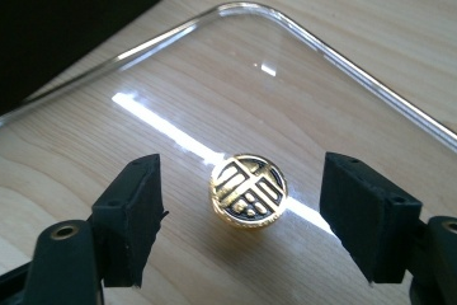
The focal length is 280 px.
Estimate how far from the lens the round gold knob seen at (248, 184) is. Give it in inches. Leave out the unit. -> 4.7
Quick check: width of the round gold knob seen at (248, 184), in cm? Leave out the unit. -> 3.2
